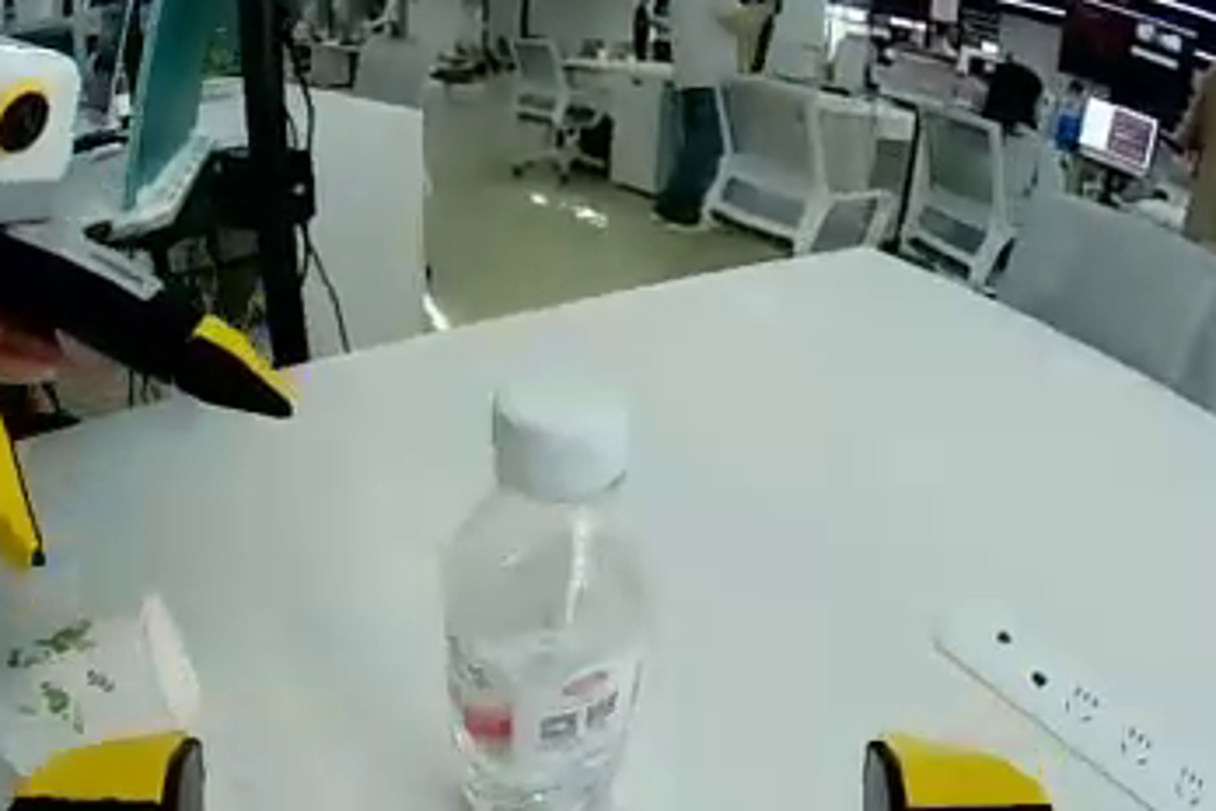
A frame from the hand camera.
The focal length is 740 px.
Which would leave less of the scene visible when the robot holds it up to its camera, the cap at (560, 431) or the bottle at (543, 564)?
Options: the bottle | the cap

the bottle

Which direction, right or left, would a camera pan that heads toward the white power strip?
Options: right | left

right

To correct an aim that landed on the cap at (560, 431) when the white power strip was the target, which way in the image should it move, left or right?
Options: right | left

right

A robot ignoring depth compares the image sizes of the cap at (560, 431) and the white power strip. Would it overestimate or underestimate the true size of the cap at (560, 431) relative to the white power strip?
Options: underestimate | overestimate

overestimate

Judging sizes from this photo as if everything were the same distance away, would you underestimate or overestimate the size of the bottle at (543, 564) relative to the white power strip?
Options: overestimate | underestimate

overestimate

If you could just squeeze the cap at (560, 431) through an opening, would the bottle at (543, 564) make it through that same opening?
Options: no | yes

no

